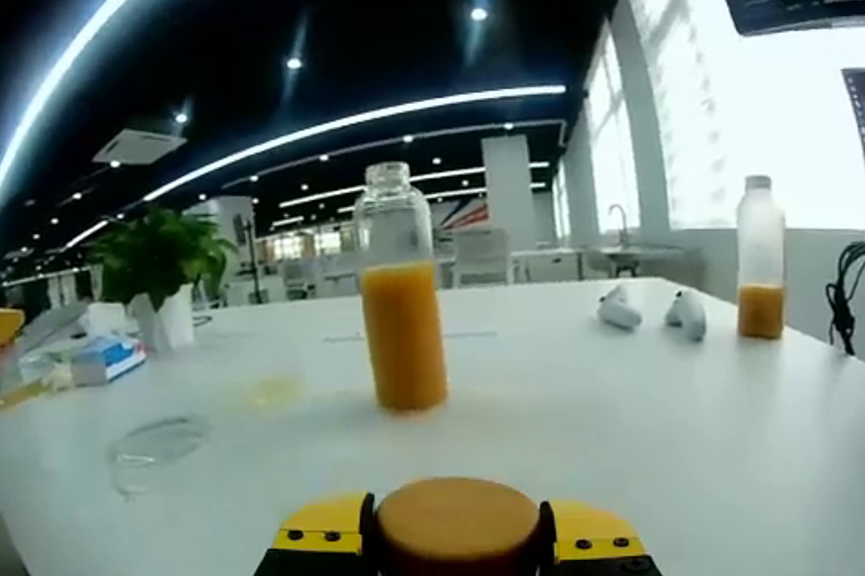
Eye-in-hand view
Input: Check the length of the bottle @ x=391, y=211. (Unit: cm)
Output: 20.6 centimetres
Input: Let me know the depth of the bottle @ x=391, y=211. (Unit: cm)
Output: 29.4 centimetres
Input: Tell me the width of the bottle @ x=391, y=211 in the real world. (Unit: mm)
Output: 62 millimetres
